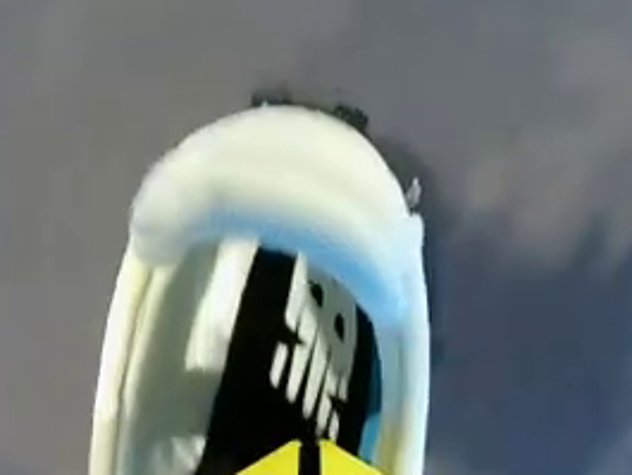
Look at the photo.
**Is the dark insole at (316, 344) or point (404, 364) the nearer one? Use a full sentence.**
Between point (404, 364) and the dark insole at (316, 344), the nearer to the camera turns out to be point (404, 364).

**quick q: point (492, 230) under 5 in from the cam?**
No

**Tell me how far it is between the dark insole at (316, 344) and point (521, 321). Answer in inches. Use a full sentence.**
Between the dark insole at (316, 344) and point (521, 321), the distance is 3.7 in.

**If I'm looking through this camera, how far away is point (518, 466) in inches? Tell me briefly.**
The camera is separated from point (518, 466) by 7.5 in.

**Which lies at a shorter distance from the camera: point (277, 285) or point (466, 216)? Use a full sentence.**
Point (277, 285) and point (466, 216) differ in depth, and the closer of them is point (277, 285).

